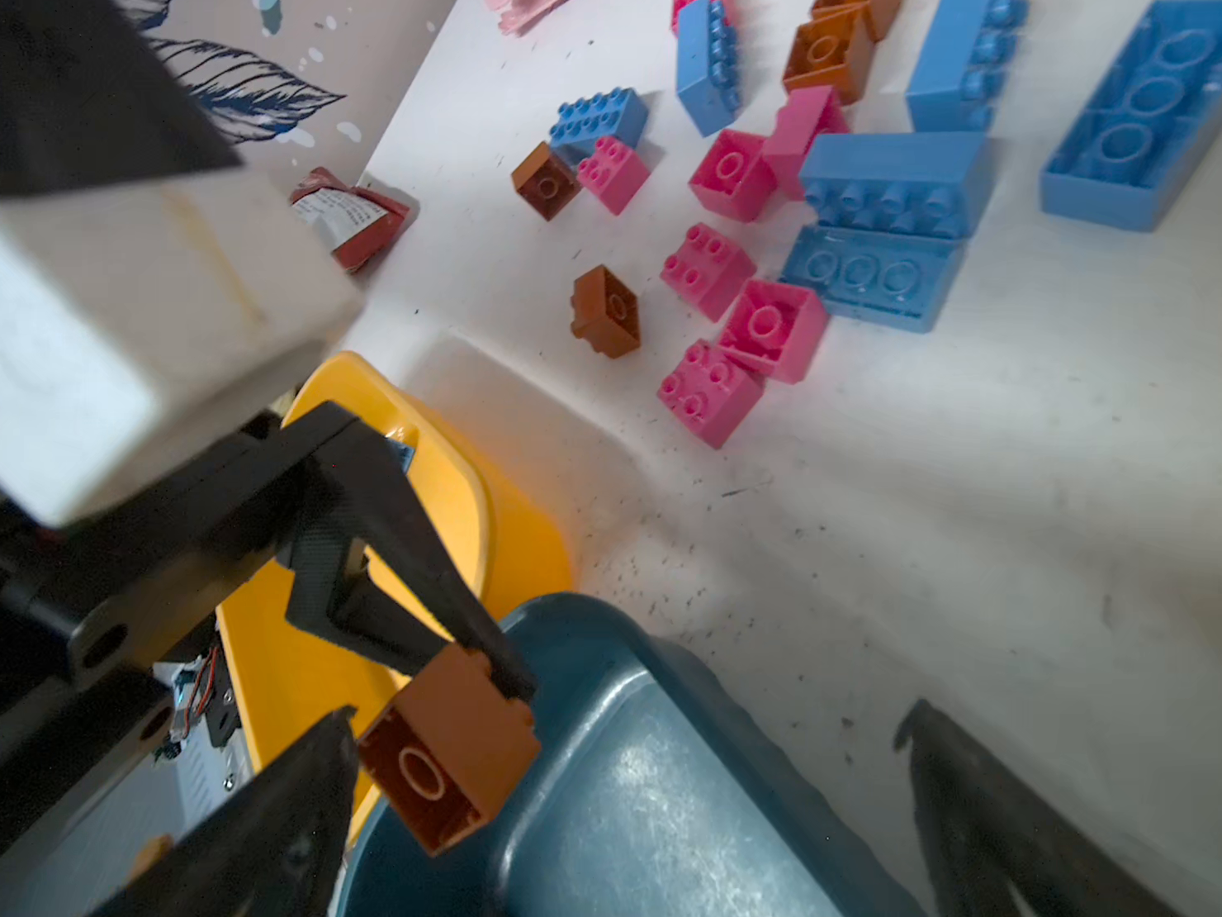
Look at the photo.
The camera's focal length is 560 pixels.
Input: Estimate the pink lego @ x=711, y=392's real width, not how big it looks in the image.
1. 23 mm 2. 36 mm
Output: 2
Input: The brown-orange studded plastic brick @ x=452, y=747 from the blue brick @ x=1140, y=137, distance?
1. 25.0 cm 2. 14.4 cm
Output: 1
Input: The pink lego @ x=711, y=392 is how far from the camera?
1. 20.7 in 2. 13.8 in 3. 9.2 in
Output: 3
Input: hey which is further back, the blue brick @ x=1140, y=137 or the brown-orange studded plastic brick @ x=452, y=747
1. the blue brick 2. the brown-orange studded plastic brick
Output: 1
